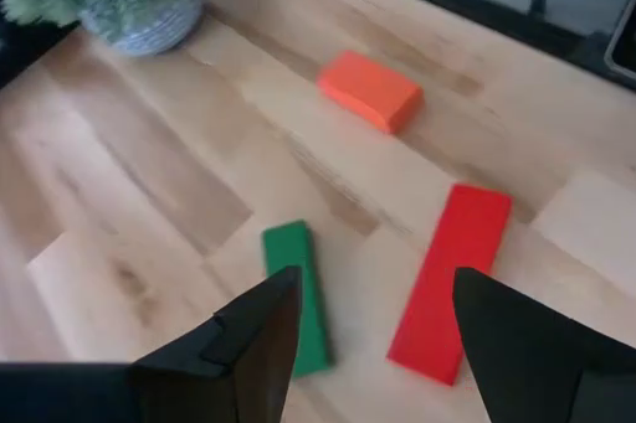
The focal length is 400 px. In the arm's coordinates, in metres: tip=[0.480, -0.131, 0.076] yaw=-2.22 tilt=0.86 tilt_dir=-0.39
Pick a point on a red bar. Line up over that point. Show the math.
Red bar: at (426, 350)
Spot straight below the gripper: (419, 334)
Gap right in the picture ≈ 0.002 m
Gap up in the picture ≈ -0.006 m
Picture right, in the arm's axes = (cos(yaw), sin(yaw)) = (cos(-2.22), sin(-2.22)) = (-0.605, -0.797)
Picture up, in the arm's axes = (-sin(yaw), cos(yaw)) = (0.797, -0.605)
Move = gap right × picture right + gap up × picture up = 0.002 × (-0.605, -0.797) + (-0.006) × (0.797, -0.605) = (-0.006, 0.002) m
Target = tip + move = (0.480, -0.131) + (-0.006, 0.002) = (0.474, -0.129) m
Length of the move = √((-0.006)² + 0.002²) = 0.006 m
Lined up to begin with (within 0.02 m)? 0.006 < 0.02, so yes
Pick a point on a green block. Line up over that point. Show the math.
Green block: at (288, 251)
Spot straight below the gripper: (419, 334)
Gap right in the picture ≈ -0.063 m
Gap up in the picture ≈ 0.045 m
Picture right, in the arm's axes = (cos(yaw), sin(yaw)) = (cos(-2.22), sin(-2.22)) = (-0.605, -0.797)
Picture up, in the arm's axes = (-sin(yaw), cos(yaw)) = (0.797, -0.605)
Move = gap right × picture right + gap up × picture up = -0.063 × (-0.605, -0.797) + 0.045 × (0.797, -0.605) = (0.074, 0.023) m
Target = tip + move = (0.480, -0.131) + (0.074, 0.023) = (0.554, -0.108) m
Length of the move = √(0.074² + 0.023²) = 0.077 m
Lined up to begin with (within 0.02 m)? 0.077 ≥ 0.02, so no
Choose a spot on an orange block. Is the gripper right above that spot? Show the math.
Orange block: at (365, 87)
Spot straight below the gripper: (419, 334)
Gap right in the picture ≈ -0.019 m
Gap up in the picture ≈ 0.140 m
Picture right, in the arm's axes = (cos(yaw), sin(yaw)) = (cos(-2.22), sin(-2.22)) = (-0.605, -0.797)
Picture up, in the arm's axes = (-sin(yaw), cos(yaw)) = (0.797, -0.605)
Move = gap right × picture right + gap up × picture up = -0.019 × (-0.605, -0.797) + 0.140 × (0.797, -0.605) = (0.123, -0.070) m
Target = tip + move = (0.480, -0.131) + (0.123, -0.070) = (0.603, -0.201) m
Length of the move = √(0.123² + (-0.070)²) = 0.142 m
Lined up (within 0.02 m)? 0.142 ≥ 0.02, so no
